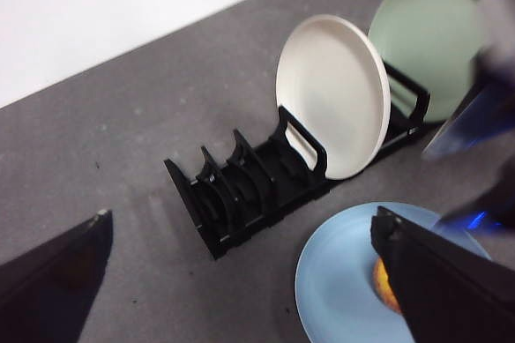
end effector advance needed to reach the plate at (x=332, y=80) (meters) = 0.377
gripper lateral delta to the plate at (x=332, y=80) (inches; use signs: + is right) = +4.3
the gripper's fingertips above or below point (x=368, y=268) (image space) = above
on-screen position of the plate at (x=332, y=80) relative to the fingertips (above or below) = above
